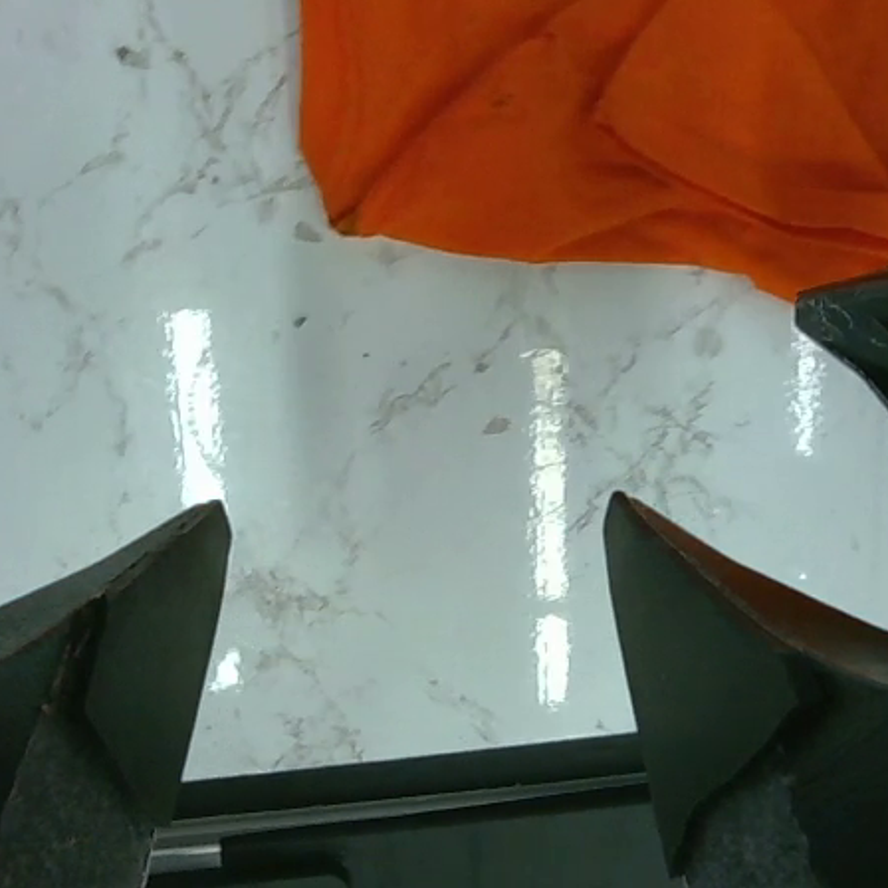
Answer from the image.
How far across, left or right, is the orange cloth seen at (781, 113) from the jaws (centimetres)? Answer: right: 13.9 cm
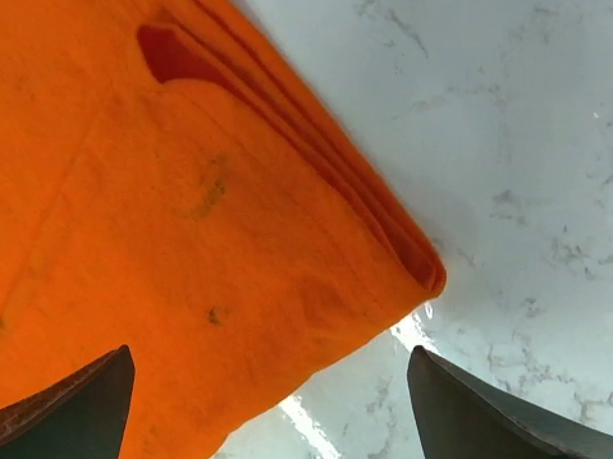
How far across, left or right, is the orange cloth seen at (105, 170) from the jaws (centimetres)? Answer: left: 6.4 cm
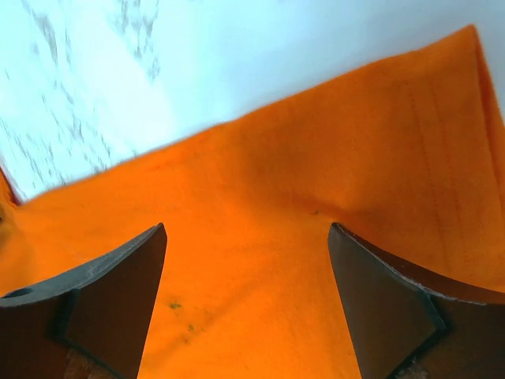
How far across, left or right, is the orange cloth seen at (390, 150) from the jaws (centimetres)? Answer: right: 5.9 cm
